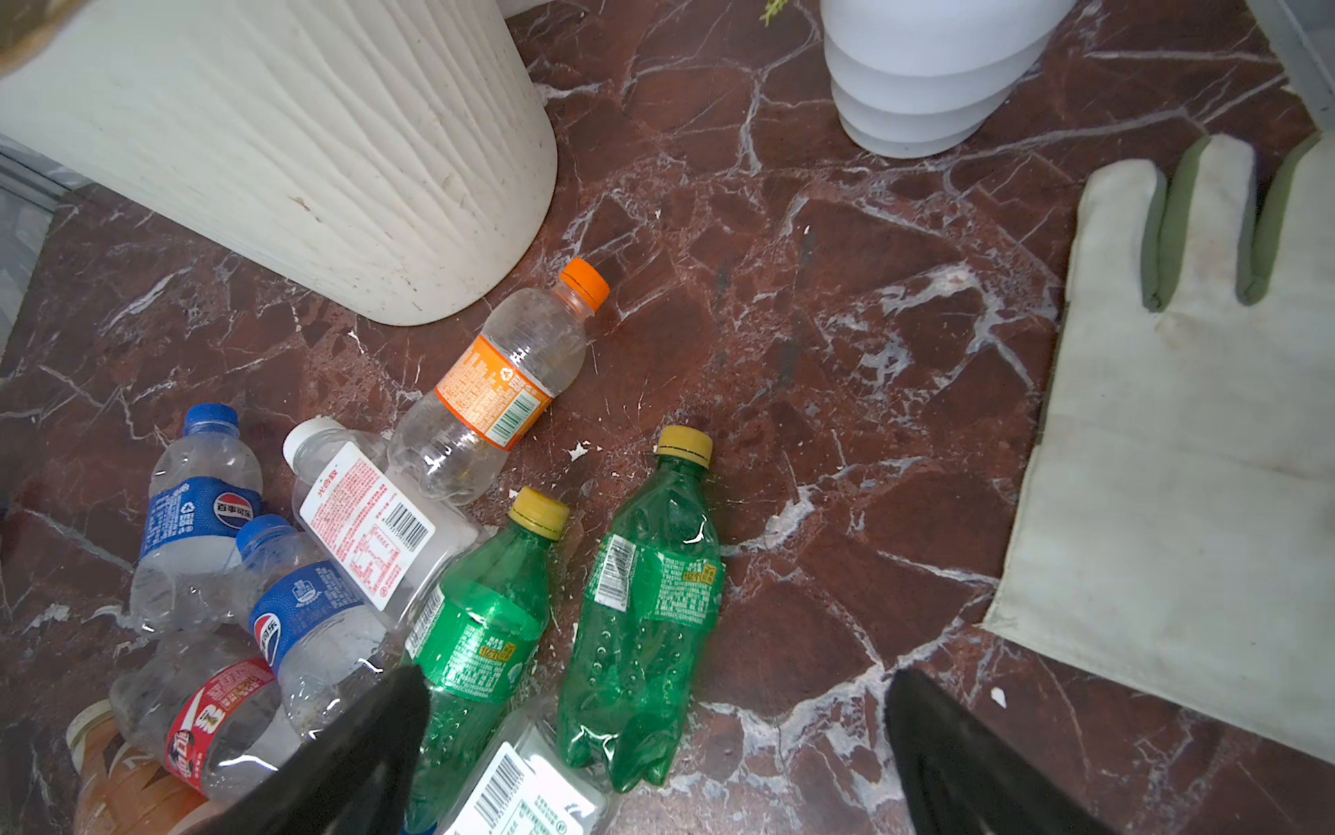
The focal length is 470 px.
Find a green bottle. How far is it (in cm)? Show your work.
Location: (644, 600)
Opposite edges: (585, 588), (713, 628)
Size in pixels = sqrt((713 - 585)**2 + (628 - 588)**2) = 134 px
Real size ~ 6.5 cm
Depth = focal length * real size / size in pixels = 470 * 6.5 / 134 = 22.8 cm
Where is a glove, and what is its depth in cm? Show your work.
Location: (1170, 470)
Opposite edges: (1158, 170), (1158, 696)
Size in pixels = 696 - 170 = 526 px
Real size ~ 23.0 cm
Depth = focal length * real size / size in pixels = 470 * 23.0 / 526 = 20.6 cm
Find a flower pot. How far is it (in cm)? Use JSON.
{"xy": [932, 72], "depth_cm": 22.3}
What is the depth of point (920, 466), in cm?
24.4
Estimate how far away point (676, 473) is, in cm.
25.1
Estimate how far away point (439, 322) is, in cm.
36.2
